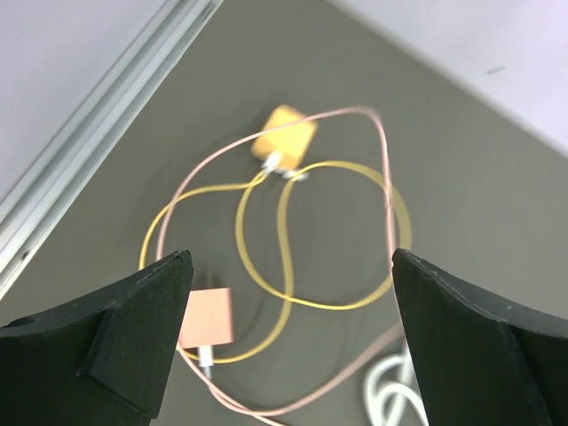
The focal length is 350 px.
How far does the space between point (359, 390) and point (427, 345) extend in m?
0.230

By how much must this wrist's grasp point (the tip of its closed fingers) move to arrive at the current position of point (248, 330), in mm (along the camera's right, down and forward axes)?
(-36, 81, 147)

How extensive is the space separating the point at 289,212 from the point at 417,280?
0.704 ft

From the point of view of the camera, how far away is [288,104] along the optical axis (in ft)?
1.155

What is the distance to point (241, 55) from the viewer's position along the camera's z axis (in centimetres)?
35.1

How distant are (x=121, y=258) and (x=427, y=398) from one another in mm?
254

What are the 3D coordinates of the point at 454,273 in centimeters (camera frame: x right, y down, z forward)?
(17.2, 6.2, 35.6)

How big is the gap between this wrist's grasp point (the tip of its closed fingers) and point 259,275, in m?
0.166

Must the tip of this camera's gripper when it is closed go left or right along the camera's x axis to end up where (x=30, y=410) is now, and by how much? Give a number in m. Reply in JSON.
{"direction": "left", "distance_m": 0.048}

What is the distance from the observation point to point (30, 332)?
6.3cm

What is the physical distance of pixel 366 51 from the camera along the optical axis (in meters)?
0.389

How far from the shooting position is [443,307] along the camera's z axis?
0.098 meters

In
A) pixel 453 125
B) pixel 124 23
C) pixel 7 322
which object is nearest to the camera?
pixel 7 322

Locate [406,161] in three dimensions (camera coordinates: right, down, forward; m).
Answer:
(0.126, -0.056, 0.371)

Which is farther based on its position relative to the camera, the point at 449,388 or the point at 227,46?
the point at 227,46

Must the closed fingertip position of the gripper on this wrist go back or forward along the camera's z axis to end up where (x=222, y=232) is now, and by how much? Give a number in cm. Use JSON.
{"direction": "forward", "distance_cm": 16.0}

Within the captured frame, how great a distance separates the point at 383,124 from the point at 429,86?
8.3 cm

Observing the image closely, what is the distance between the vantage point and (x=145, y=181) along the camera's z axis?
302mm

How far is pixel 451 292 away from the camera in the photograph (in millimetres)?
95

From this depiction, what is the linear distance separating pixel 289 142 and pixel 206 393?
22.3cm

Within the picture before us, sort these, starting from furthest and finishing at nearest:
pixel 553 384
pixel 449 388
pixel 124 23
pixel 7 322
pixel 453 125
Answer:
1. pixel 453 125
2. pixel 124 23
3. pixel 7 322
4. pixel 449 388
5. pixel 553 384

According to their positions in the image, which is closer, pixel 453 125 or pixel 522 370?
pixel 522 370

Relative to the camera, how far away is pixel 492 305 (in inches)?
3.34

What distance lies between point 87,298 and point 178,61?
0.299 m

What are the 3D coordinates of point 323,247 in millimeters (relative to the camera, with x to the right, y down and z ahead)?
(33, 32, 328)

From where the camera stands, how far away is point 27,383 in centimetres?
6.0

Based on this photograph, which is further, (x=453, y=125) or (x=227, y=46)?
(x=453, y=125)
